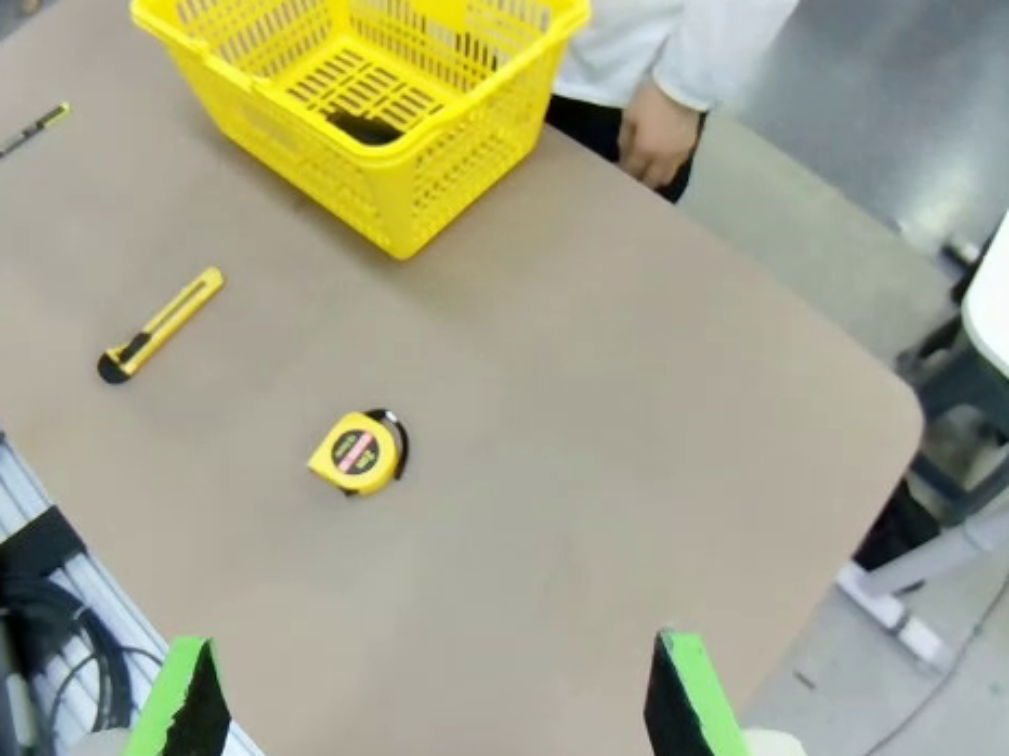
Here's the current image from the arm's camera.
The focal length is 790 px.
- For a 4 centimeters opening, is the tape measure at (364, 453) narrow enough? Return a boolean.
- false
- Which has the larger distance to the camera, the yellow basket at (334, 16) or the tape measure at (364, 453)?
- the yellow basket
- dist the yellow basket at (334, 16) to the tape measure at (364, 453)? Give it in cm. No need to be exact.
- approximately 51 centimeters
